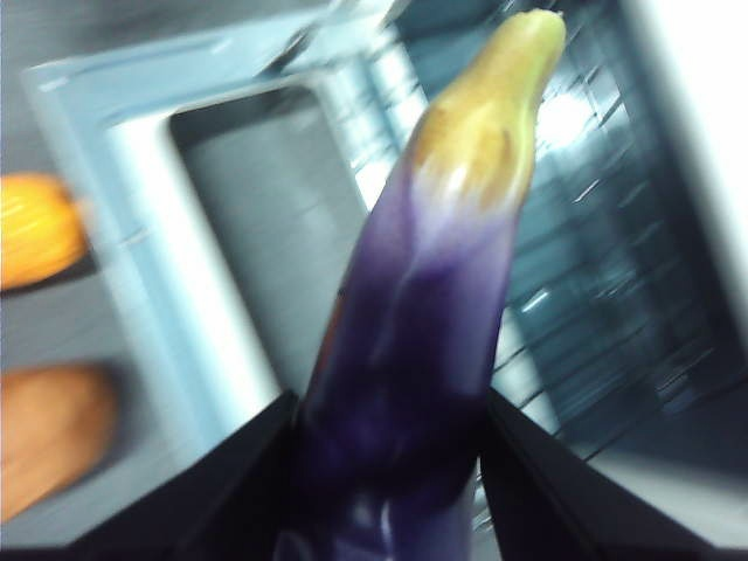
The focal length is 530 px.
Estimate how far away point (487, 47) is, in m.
0.111
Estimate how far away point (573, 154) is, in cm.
32.3
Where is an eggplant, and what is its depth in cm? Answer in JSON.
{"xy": [393, 408], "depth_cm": 8.8}
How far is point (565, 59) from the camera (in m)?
0.330
